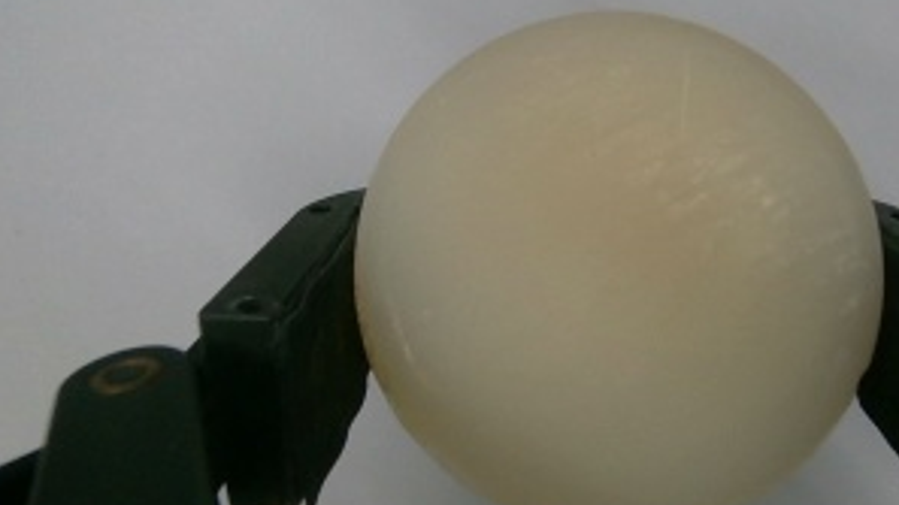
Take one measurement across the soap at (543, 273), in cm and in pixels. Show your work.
Physical size: about 6.1 cm
Edge pixels: (355, 273), (879, 273)
Size in pixels = 879 - 355 = 524 px
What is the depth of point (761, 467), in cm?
7.0
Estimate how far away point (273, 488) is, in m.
0.066
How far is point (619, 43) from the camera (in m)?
0.076
